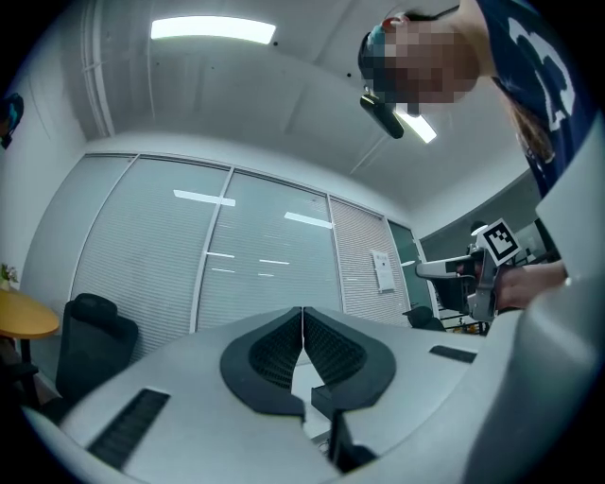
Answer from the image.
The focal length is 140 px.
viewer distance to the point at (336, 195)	167 cm.
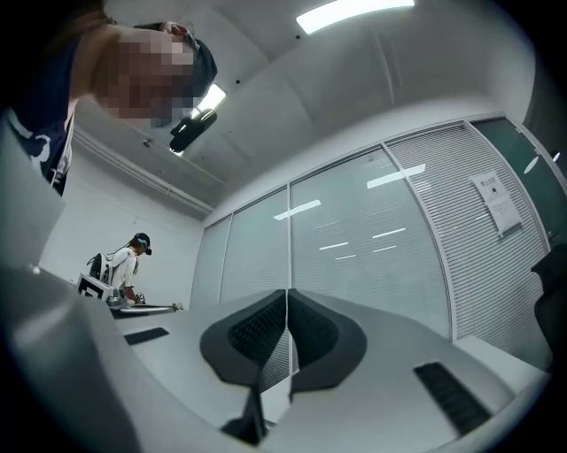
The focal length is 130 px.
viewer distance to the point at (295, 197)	141 cm.
